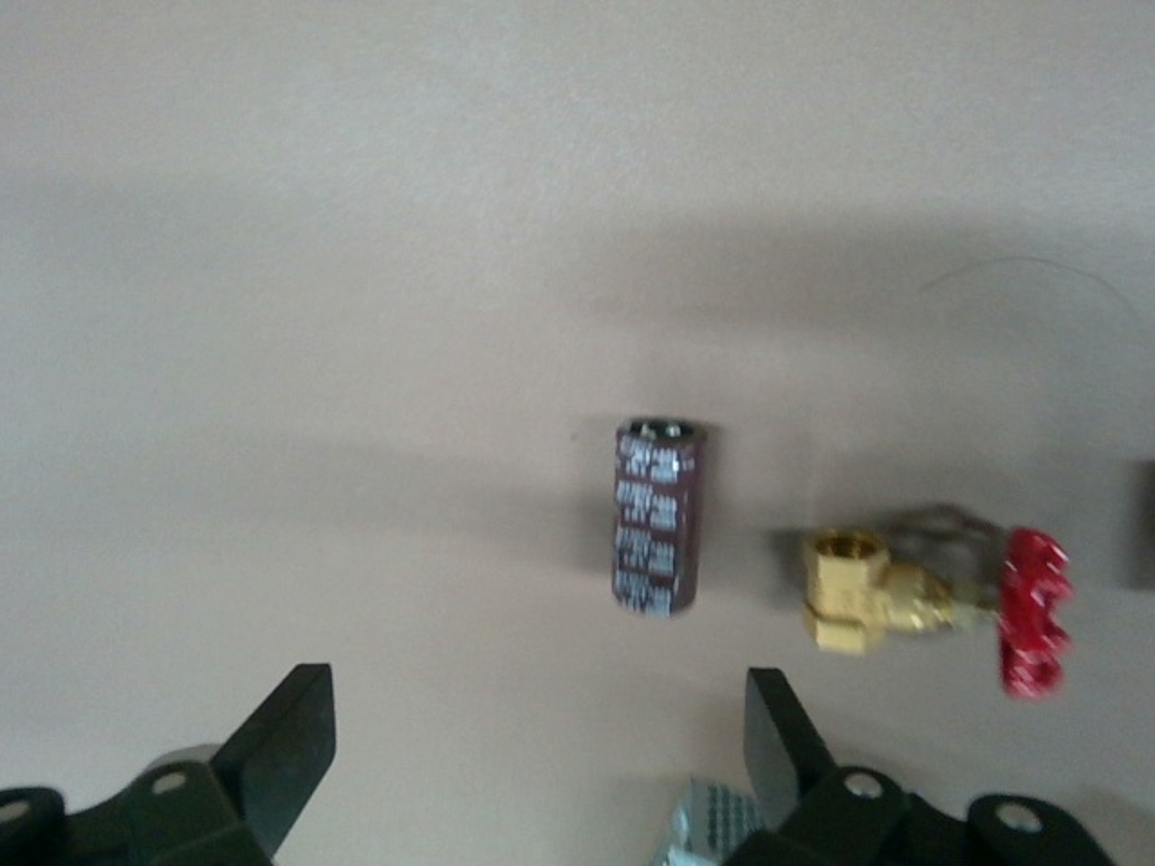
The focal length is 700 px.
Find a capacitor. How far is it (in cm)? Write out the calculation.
Pixel: (659, 450)
Endpoints: (650, 613), (662, 419)
Size in pixels = sqrt((662 - 650)^2 + (613 - 419)^2) = 194 px
Physical size ≈ 6.4 cm
Depth = focal length * physical size / size in pixels = 700 * 6.4 / 194 = 23.1 cm
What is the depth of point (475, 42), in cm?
21.7
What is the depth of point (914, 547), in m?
0.239
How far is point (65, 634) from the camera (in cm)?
32.2
